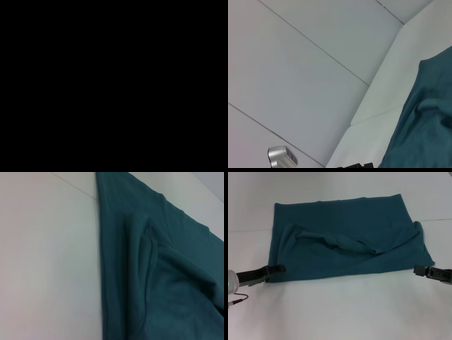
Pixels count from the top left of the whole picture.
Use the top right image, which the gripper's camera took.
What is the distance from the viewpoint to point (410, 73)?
31.84 inches

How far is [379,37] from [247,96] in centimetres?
63.1

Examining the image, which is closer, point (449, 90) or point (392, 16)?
point (449, 90)

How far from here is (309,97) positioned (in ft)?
3.37

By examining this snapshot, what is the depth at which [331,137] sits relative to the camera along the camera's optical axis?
39.96 inches

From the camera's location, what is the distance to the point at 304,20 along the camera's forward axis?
3.625 ft

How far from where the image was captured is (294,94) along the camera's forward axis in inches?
39.71

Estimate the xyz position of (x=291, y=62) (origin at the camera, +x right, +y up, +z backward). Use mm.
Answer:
(-188, 83, -1039)

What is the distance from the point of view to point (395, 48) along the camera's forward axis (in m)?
1.15

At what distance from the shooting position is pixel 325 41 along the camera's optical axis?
3.665 ft

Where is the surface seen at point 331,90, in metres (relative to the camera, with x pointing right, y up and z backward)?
(-0.036, -0.028, -1.068)

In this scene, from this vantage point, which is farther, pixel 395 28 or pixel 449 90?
pixel 395 28

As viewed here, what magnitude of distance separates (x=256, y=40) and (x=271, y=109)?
0.877 ft

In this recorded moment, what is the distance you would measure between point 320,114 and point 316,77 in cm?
14.7

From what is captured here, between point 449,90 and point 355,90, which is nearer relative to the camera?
point 449,90

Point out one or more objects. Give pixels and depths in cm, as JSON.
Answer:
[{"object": "shirt", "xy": [441, 147], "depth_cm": 45.0}]

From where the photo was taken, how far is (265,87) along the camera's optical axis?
978mm

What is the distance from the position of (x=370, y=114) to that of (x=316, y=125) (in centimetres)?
23.5
